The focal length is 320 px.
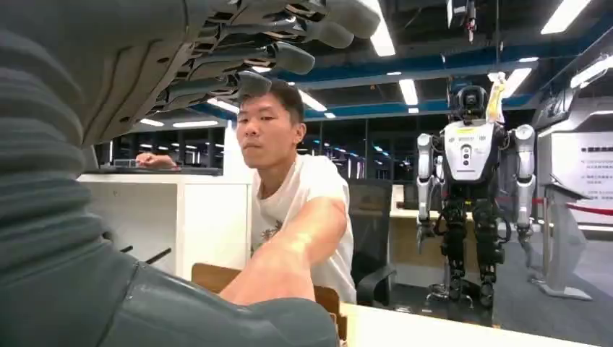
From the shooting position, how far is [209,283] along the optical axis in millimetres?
369

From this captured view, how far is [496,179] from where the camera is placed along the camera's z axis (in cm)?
190.8

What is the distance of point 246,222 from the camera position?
2.262ft

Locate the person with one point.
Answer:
(288, 210)
